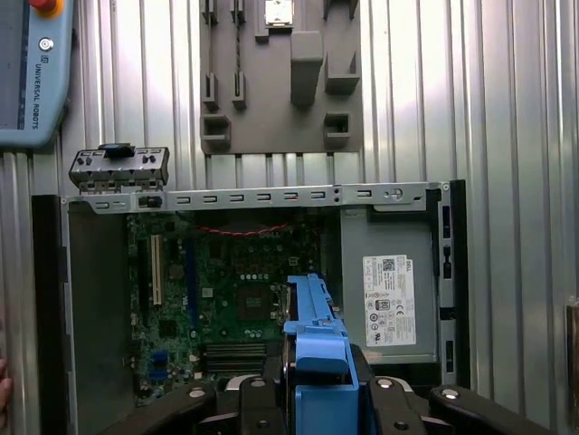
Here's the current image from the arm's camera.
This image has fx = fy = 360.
Given pixel (545, 79) and pixel (431, 198), return the one farther from the camera. pixel (545, 79)
Quick sanity check: pixel (460, 93) more than 100 centimeters out from the camera? True or false? false
Find the depth of pixel (530, 271). I need it in centimetres. Leave out the unit. 45.5
Please identify which of pixel (65, 372) and pixel (32, 413) is nearest the camera. pixel (65, 372)
Quick check: how far is pixel (242, 394) from pixel (460, 93)? I need it in centimetres. Leave out the unit. 47.5
What's the depth to pixel (242, 394)? I need it in centimetres. Leave out the unit. 10.2
Measure how far pixel (32, 413) and pixel (530, 271) are from each other. I need it in centimetres. Leave out the unit. 68.2
